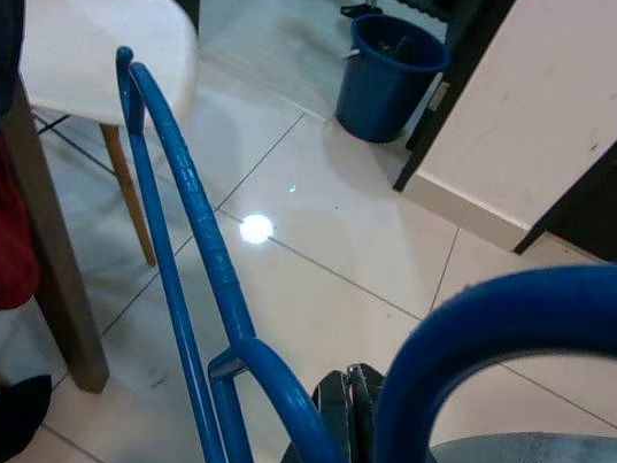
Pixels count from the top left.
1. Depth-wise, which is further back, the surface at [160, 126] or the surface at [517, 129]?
I think the surface at [517, 129].
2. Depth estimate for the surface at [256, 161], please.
Depth: 1129 millimetres.
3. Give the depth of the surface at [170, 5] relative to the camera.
It's 821 millimetres away.
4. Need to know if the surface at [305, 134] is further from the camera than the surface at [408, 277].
yes
